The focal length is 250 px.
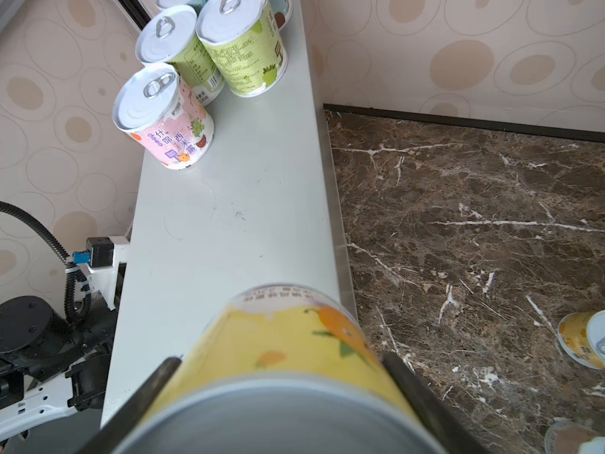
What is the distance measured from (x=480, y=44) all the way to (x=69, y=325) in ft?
2.521

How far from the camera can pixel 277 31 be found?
249mm

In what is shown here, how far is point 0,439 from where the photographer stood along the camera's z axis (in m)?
0.371

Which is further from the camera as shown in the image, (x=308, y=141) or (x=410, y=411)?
(x=308, y=141)

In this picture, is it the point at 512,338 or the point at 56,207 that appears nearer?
the point at 512,338

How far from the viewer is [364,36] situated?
0.531 meters

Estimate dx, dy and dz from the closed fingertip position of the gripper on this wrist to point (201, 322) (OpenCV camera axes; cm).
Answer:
(-7.6, 2.5, 11.2)

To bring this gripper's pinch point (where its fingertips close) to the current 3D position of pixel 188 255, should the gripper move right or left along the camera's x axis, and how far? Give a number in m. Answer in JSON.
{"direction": "left", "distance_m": 0.099}

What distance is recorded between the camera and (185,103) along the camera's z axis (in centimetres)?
22.9

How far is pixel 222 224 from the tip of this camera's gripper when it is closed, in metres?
0.163

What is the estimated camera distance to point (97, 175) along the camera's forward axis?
66.1 centimetres

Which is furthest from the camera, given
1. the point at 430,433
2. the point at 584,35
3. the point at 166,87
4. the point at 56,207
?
the point at 56,207

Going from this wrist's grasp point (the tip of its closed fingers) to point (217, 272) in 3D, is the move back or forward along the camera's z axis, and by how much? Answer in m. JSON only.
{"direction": "forward", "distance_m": 0.124}

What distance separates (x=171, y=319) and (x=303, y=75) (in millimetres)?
259

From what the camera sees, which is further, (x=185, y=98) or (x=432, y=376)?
(x=432, y=376)

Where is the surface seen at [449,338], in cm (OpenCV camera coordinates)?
(25.3, 18.0, 46.6)

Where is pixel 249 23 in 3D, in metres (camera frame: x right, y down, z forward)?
(-0.047, -0.167, 0.218)

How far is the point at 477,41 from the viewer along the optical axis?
476 millimetres

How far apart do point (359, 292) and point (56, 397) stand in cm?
57.6

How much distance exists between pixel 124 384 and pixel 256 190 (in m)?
0.194

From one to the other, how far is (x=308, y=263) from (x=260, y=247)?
0.045 meters

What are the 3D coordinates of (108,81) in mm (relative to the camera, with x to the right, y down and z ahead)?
(-516, -362, 630)

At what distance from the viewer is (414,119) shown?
0.623 metres

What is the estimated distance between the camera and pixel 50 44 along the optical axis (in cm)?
51.1

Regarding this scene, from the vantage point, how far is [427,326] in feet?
1.571

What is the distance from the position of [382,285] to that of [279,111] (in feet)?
1.256

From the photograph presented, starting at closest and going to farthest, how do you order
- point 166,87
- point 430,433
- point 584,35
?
point 430,433, point 166,87, point 584,35
